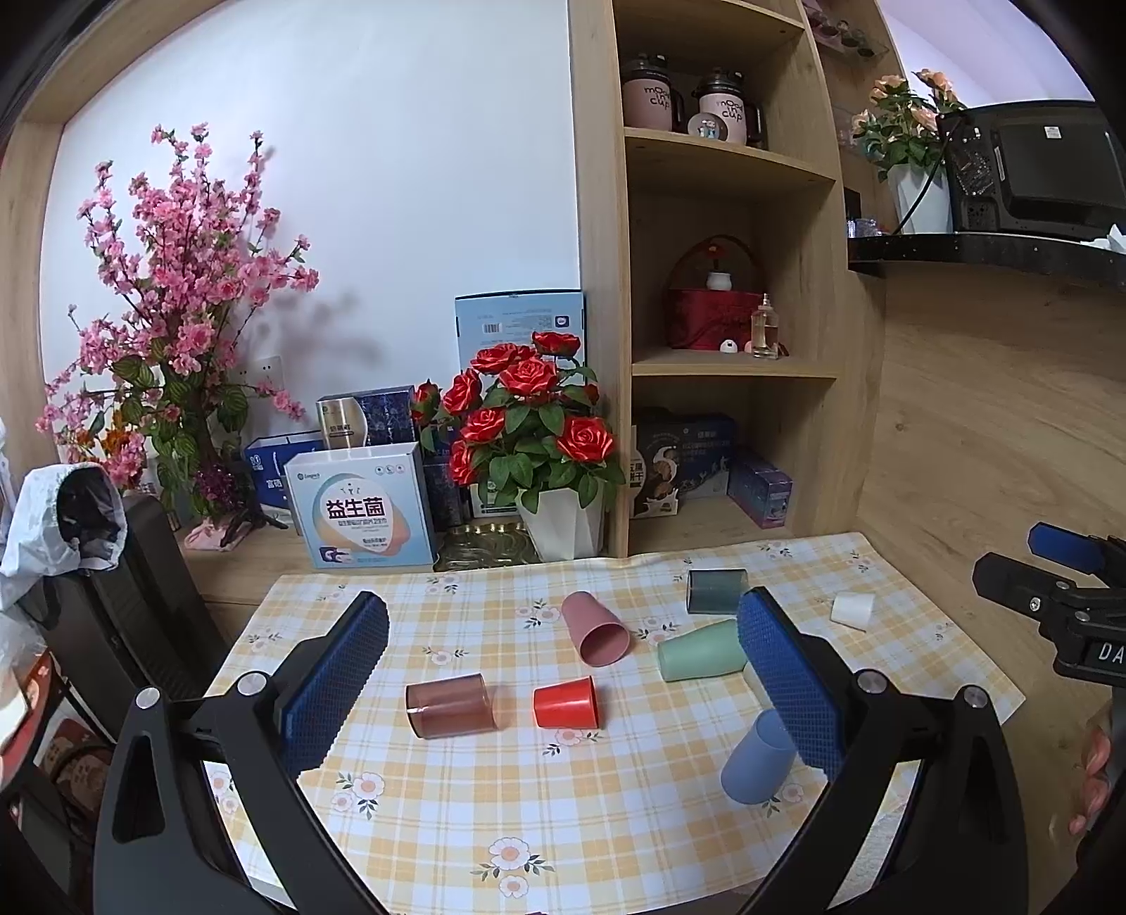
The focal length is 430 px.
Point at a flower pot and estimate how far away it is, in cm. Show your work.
Position in the image: (564, 532)
Endpoints: (526, 527), (603, 521)
Apparent size = sqrt((603 - 526)^2 + (527 - 521)^2) = 77 px
Actual size ≈ 13.6 cm
Depth = focal length * actual size / apparent size = 430 * 13.6 / 77 = 75.9 cm
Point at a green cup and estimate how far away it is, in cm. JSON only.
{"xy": [701, 652], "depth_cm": 48.2}
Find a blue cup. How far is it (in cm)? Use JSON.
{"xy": [760, 764], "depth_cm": 30.0}
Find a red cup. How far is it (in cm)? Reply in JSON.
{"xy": [564, 703], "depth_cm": 42.4}
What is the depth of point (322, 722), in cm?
6.9
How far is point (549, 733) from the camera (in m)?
0.44
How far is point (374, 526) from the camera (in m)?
0.79
